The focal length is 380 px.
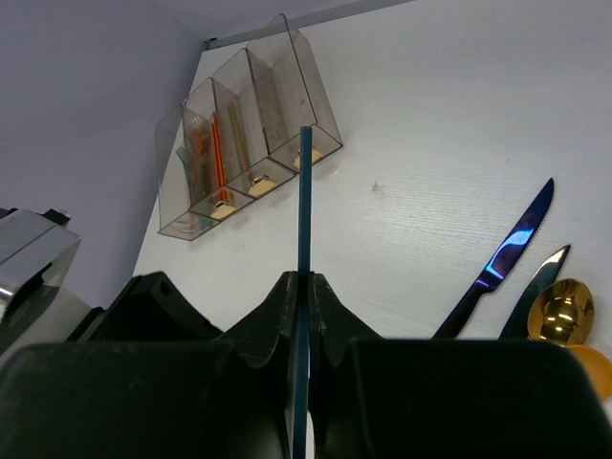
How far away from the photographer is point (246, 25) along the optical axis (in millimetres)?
710

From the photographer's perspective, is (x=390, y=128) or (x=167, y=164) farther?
(x=167, y=164)

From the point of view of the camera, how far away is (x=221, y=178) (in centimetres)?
62.3

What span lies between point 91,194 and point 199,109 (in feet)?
0.843

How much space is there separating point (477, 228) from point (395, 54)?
25.8cm

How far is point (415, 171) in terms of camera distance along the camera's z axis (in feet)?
1.390

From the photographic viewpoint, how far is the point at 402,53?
1.566ft

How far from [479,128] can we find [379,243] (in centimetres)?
16.1

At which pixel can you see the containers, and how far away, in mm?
(306, 86), 485 mm

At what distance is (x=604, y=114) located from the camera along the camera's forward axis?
1.077 feet

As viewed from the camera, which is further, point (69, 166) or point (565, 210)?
point (69, 166)

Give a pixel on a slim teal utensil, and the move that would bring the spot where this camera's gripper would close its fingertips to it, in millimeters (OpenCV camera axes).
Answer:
(305, 191), offset (1, -34, -9)

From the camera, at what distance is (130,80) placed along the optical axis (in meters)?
0.715

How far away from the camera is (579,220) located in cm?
32.0

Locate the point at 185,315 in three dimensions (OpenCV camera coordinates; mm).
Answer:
(-64, 48, 206)

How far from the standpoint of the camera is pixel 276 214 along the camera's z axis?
53.6 cm

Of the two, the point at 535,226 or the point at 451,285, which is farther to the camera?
the point at 451,285

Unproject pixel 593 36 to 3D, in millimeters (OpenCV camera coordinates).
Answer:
(273, -179, 350)

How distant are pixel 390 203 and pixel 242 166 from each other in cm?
26.8
